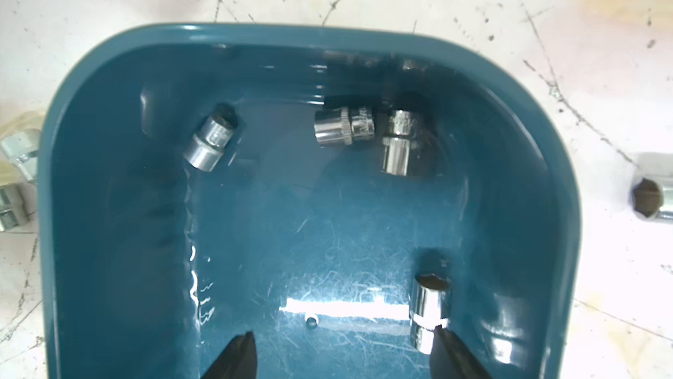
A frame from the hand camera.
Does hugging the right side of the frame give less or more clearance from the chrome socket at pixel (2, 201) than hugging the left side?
More.
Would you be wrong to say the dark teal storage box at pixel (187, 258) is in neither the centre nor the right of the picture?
No.
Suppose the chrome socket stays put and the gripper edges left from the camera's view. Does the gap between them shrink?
Yes.
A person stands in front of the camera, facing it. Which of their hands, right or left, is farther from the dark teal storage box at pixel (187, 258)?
Left.
